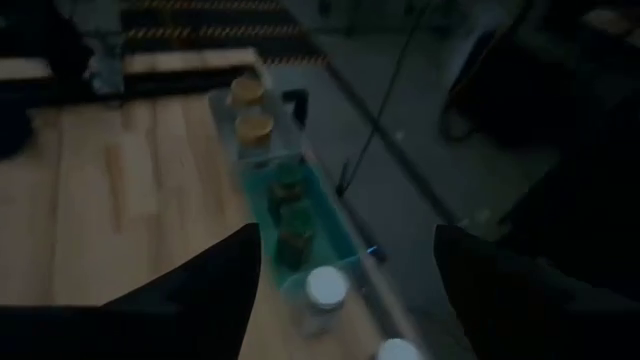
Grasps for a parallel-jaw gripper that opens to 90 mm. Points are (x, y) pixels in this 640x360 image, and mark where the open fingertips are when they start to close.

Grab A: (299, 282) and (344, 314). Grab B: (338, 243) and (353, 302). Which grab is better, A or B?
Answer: A

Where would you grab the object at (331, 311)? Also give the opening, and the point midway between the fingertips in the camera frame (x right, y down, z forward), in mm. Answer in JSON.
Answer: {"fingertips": [[295, 283], [350, 309]], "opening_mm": 70, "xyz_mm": [1, 133, 378]}

